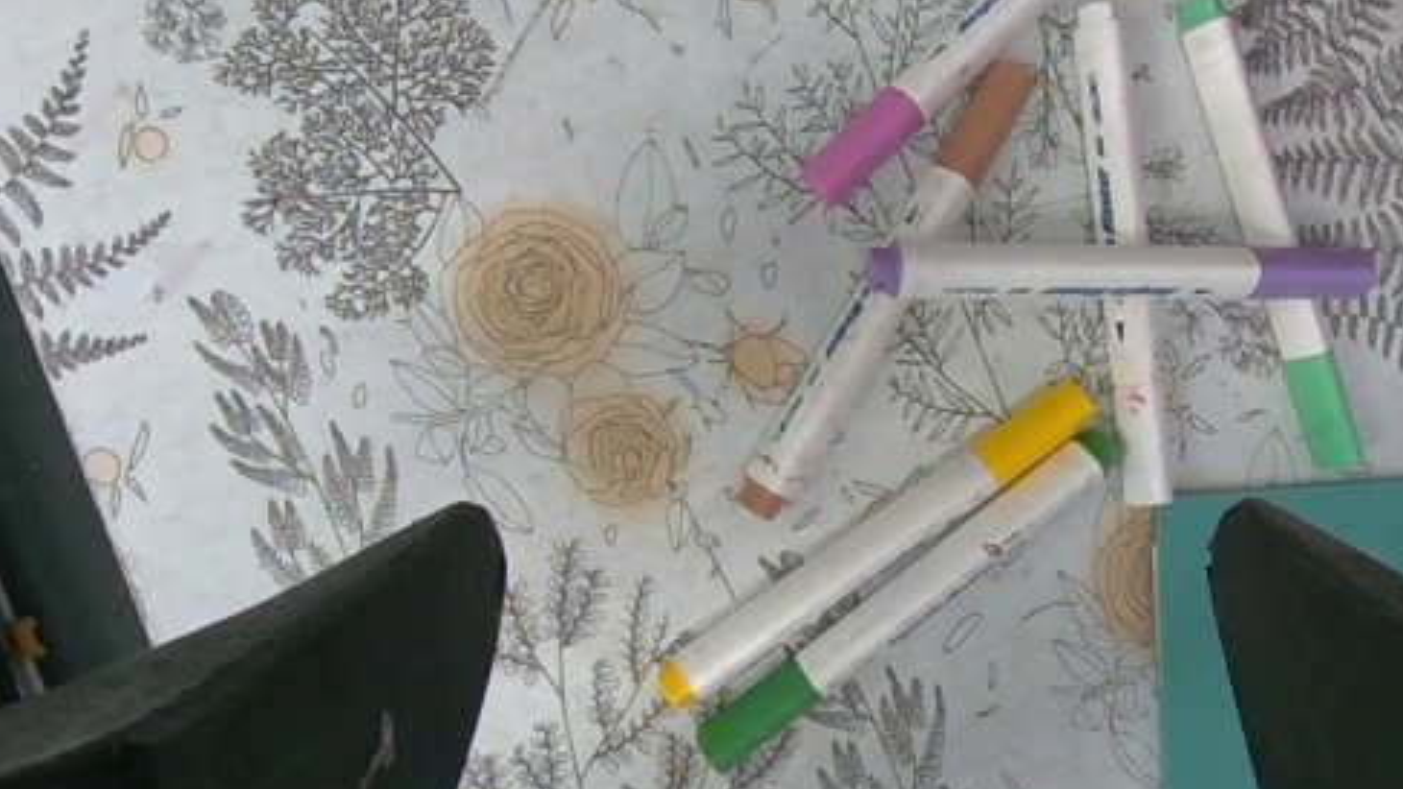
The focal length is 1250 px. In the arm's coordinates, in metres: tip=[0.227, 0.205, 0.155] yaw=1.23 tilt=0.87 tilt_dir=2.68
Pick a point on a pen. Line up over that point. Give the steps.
Pen: pixel (770, 706)
Where the gripper would land: (775, 449)
Offset right in the image ≈ -0.002 m
Offset up in the image ≈ -0.061 m
Image right, in the arm's axes = (cos(yaw), sin(yaw)) = (cos(1.23), sin(1.23)) = (0.334, 0.942)
Image up, in the arm's axes = (-sin(yaw), cos(yaw)) = (-0.942, 0.334)
Move = offset right × image right + offset up × image up = -0.002 × (0.334, 0.942) + (-0.061) × (-0.942, 0.334) = (0.057, -0.022) m
Target = tip + move = (0.227, 0.205) + (0.057, -0.022) = (0.284, 0.183) m
Length of the move = √(0.057² + (-0.022)²) = 0.061 m
Lined up to begin with (within 0.02 m)? 0.061 ≥ 0.02, so no
